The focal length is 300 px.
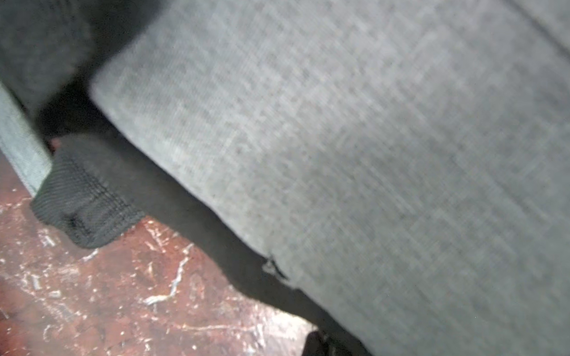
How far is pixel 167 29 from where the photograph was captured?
73 millimetres

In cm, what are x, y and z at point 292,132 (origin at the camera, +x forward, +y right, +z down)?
(6.9, 0.2, -1.0)

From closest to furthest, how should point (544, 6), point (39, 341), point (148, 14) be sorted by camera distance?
point (544, 6) < point (148, 14) < point (39, 341)

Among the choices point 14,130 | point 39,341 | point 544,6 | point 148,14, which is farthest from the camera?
point 39,341

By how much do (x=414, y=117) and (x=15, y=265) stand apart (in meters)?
0.187

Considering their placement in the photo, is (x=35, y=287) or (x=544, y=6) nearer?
(x=544, y=6)

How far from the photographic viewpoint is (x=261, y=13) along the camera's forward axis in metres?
0.065

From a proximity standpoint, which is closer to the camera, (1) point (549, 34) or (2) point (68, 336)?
(1) point (549, 34)

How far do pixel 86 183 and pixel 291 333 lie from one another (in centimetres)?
8.5

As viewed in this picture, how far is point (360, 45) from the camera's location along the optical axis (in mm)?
60

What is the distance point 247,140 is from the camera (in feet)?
0.241

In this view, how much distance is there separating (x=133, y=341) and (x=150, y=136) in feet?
0.310

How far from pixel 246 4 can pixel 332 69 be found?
0.075 feet

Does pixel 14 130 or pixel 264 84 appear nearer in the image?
pixel 264 84

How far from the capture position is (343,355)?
0.080 meters

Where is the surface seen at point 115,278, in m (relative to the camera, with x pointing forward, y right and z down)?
(0.133, -0.068, 0.038)

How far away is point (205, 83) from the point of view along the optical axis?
7.3 centimetres

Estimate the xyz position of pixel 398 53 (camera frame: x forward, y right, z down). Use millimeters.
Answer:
(58, 23, -23)

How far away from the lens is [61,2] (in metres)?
0.070

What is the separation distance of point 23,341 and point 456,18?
22.1cm

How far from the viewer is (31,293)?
0.158m

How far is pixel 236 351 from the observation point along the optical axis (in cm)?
11.4
